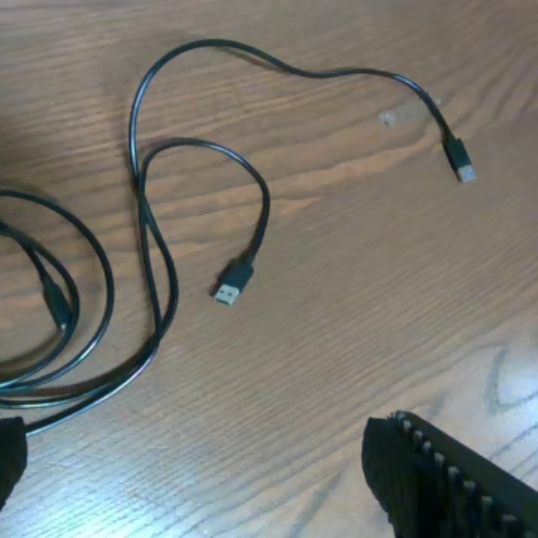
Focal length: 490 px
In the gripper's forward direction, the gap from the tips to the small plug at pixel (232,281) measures 0.218 metres.
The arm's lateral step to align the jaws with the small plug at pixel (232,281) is 0.023 metres to the right.
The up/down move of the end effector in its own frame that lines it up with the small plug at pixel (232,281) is 0.078 metres down.
